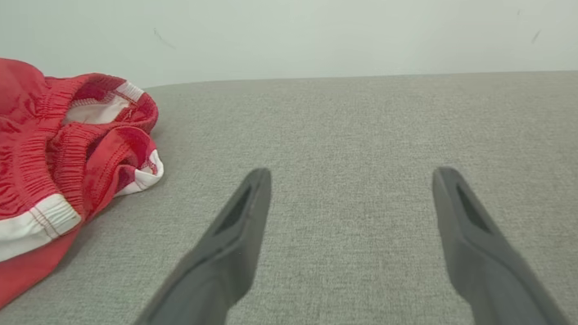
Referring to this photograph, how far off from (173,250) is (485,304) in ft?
0.711

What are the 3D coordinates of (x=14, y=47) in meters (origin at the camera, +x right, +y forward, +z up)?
(-0.447, 0.703, 0.189)

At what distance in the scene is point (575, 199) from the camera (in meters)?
0.231

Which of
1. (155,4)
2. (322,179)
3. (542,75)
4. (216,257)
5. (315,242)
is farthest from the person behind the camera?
(155,4)

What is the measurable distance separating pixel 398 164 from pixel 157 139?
22.1 cm

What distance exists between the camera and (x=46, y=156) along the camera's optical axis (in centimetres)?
28.1

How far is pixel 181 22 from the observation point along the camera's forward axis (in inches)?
25.05

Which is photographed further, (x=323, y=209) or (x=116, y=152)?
(x=116, y=152)

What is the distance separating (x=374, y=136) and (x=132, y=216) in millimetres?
191

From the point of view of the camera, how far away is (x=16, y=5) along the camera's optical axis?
0.665m

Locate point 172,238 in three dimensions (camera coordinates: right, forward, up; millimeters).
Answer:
(-74, 265, -49)

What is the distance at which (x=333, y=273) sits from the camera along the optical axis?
221 mm

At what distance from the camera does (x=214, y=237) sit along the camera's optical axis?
0.284ft

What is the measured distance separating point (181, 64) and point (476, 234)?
65.2cm

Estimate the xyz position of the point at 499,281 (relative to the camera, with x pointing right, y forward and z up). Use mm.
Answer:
(39, 68, -22)

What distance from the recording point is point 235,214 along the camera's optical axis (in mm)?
95

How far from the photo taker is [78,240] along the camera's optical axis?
0.281m

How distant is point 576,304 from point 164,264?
0.231m

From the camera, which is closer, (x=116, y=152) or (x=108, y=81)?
(x=116, y=152)

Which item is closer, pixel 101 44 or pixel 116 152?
pixel 116 152

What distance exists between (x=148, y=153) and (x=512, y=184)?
0.883 feet

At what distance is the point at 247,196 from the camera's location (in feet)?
0.325

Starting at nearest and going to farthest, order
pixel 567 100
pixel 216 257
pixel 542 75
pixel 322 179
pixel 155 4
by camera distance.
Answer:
pixel 216 257 → pixel 322 179 → pixel 567 100 → pixel 542 75 → pixel 155 4
